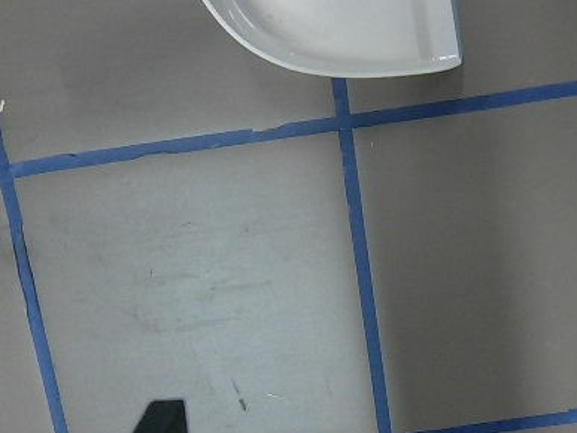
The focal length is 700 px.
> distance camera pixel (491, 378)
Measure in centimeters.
Approximately 49.7 centimeters.
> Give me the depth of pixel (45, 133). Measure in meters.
Approximately 0.497 meters.
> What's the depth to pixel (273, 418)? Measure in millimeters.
Approximately 513 millimeters.
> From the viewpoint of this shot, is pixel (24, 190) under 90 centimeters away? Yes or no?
Yes.
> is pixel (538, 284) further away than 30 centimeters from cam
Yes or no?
Yes.
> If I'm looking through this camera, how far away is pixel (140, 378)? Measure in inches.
Approximately 20.3 inches.
